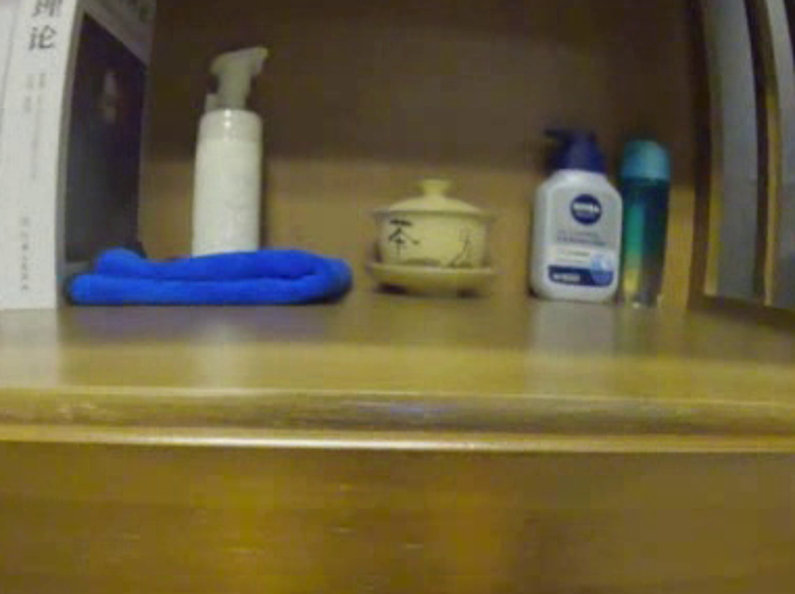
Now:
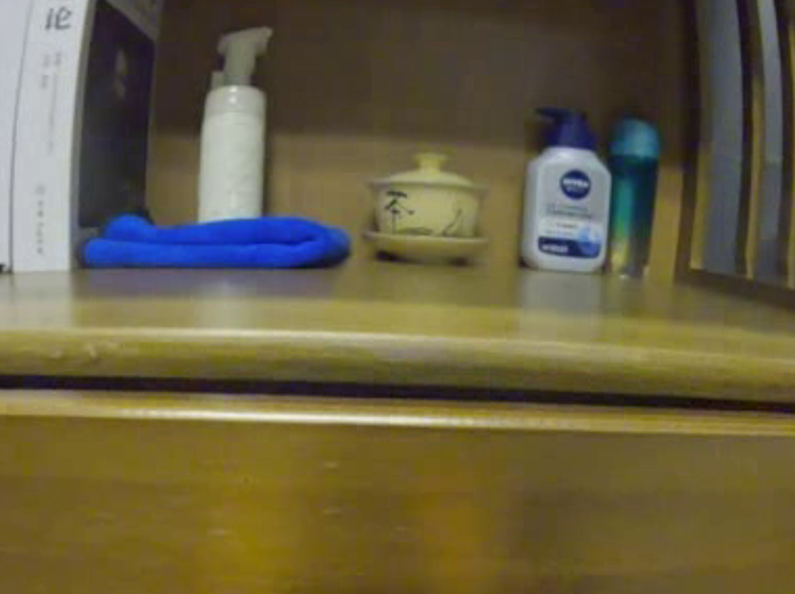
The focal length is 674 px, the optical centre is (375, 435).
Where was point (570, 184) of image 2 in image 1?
[580, 209]
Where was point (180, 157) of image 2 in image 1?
[173, 185]
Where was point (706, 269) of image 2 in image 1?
[722, 296]
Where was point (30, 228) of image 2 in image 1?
[14, 262]
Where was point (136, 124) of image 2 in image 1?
[127, 150]
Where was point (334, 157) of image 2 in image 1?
[334, 183]
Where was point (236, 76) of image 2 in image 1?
[231, 98]
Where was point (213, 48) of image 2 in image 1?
[207, 70]
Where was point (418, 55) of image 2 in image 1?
[419, 75]
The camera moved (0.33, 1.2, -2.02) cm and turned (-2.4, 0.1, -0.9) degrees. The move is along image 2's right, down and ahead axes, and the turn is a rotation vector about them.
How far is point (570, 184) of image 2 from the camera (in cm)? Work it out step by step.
In image 1: (580, 209)
Lens distortion: too large to triangulate
Depth by eye ≈ 42.5 cm
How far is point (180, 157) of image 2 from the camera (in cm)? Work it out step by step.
In image 1: (173, 185)
Lens distortion: too large to triangulate
Depth by eye ≈ 44.7 cm
